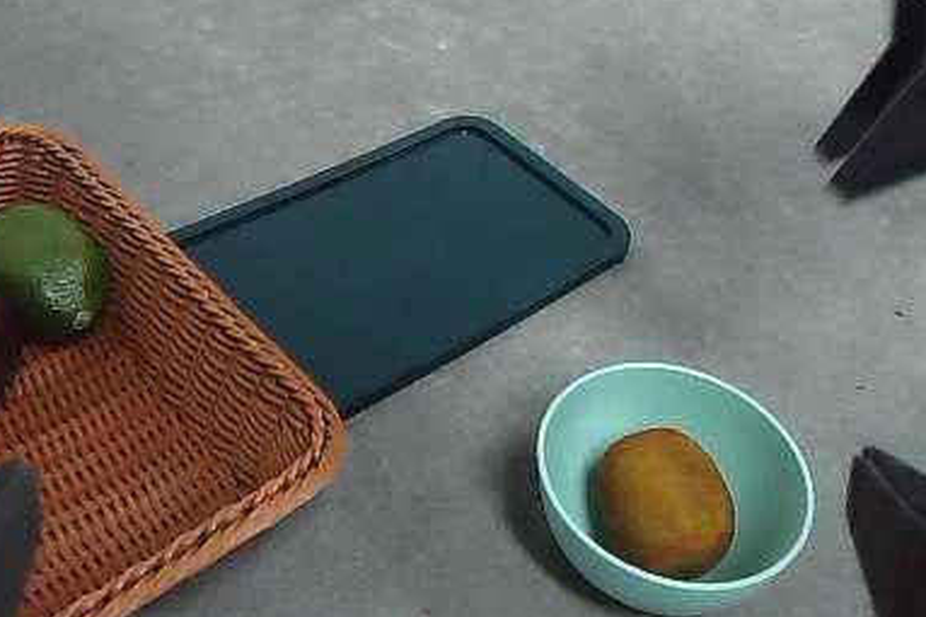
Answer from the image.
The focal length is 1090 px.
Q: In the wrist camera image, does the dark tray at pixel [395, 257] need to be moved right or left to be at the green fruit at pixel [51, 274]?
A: left
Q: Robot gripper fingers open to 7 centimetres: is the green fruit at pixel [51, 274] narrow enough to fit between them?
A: yep
